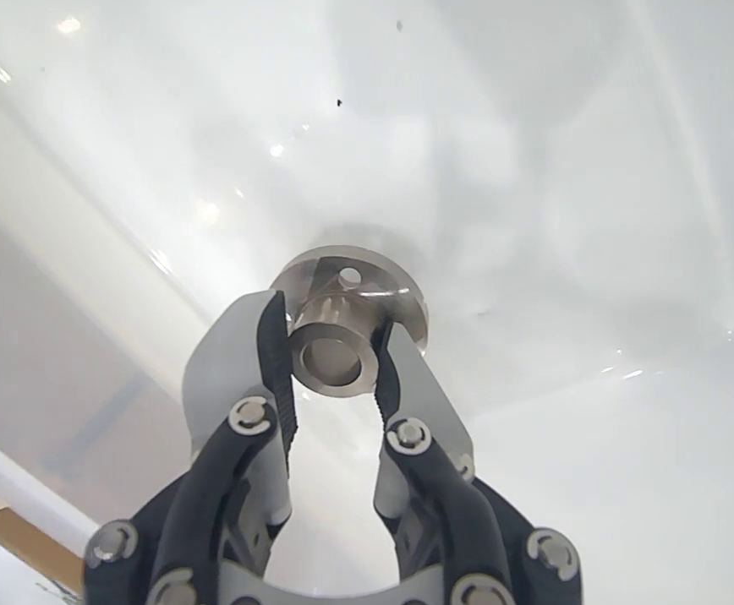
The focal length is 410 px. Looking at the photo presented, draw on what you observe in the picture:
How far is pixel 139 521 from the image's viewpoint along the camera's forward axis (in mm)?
70

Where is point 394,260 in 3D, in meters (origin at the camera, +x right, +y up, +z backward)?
(0.010, 0.015, -0.146)

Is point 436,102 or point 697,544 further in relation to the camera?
point 697,544

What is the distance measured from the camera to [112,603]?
5.7cm

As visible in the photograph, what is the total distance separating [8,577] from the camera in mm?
3232

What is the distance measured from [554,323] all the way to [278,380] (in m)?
0.098

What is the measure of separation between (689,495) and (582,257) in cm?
12.7

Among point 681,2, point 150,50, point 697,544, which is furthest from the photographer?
point 697,544

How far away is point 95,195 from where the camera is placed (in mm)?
156

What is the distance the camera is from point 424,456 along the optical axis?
3.15 inches

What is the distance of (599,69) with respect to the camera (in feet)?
0.356

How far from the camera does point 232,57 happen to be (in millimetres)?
123

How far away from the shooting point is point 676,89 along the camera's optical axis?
0.107 meters

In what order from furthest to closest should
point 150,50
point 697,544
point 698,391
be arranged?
1. point 697,544
2. point 698,391
3. point 150,50

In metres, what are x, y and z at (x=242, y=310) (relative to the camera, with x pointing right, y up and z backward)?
(-0.035, -0.002, -0.111)

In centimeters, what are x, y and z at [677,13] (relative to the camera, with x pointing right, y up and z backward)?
(7.3, 6.8, -9.9)

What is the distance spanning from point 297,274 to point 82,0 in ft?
0.363

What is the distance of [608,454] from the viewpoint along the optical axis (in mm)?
171

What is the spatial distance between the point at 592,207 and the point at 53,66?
0.605ft

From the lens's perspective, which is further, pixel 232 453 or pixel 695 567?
pixel 695 567

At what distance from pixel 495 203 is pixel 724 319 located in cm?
8.3

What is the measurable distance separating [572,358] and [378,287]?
0.078 metres

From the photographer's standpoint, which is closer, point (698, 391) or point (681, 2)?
point (681, 2)
